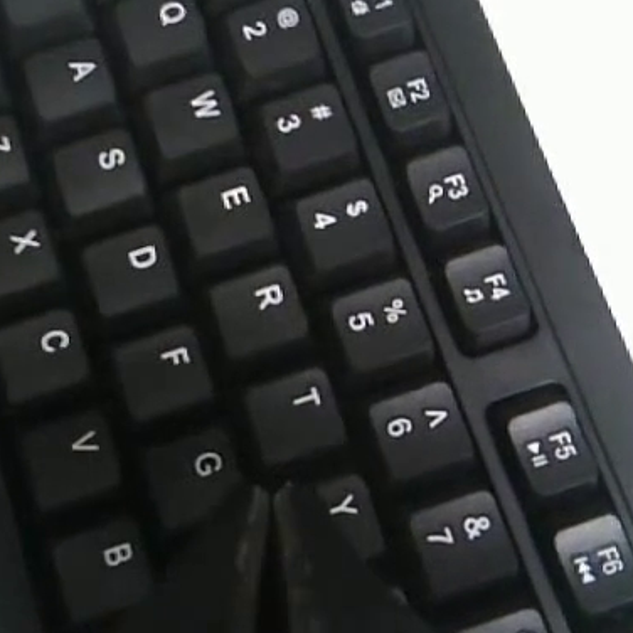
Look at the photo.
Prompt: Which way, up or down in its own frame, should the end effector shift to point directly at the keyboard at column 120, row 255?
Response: Up

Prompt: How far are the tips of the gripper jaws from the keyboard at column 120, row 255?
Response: Approximately 2.4 in

